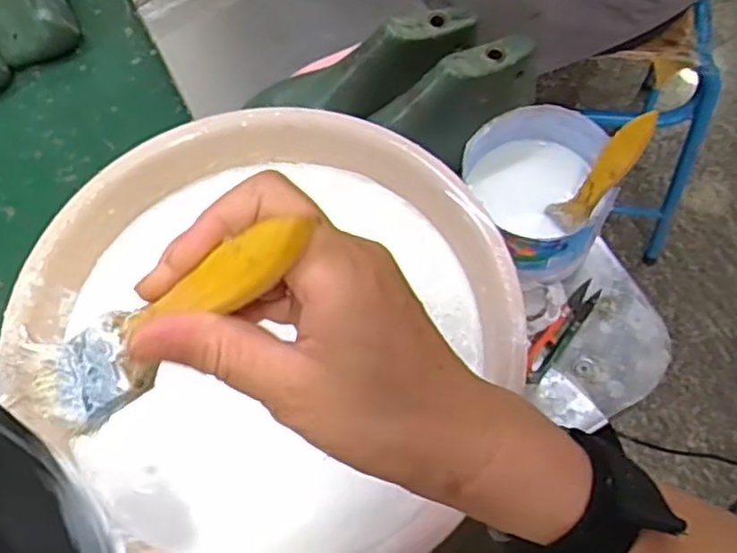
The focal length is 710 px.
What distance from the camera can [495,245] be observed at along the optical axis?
1.426 ft

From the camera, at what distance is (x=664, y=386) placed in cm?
124.0

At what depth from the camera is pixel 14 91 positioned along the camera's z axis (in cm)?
70.6

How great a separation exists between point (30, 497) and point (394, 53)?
0.407 m

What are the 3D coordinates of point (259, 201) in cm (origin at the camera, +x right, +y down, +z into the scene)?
(-3.6, -2.5, 23.3)

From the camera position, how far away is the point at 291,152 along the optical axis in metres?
0.496

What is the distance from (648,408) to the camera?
1.223 m

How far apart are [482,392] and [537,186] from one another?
288mm

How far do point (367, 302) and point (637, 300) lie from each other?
0.378 m

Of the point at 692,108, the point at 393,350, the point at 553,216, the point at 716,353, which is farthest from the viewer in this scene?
the point at 716,353

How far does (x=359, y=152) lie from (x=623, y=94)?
119.0cm

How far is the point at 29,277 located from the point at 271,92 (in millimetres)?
257

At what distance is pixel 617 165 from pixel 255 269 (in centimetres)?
31.1

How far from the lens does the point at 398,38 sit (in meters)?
0.553

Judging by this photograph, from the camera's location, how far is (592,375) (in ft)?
1.736

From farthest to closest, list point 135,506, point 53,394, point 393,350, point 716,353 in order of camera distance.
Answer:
1. point 716,353
2. point 135,506
3. point 53,394
4. point 393,350

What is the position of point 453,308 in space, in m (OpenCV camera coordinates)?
(0.055, 0.020, 0.459)

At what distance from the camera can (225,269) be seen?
0.233 meters

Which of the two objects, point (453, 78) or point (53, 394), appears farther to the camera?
point (453, 78)

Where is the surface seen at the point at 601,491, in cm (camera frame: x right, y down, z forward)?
(8.1, 7.5, 24.9)

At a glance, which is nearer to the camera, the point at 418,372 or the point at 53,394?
the point at 418,372

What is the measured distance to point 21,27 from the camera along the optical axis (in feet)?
2.269

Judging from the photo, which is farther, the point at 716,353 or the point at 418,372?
the point at 716,353
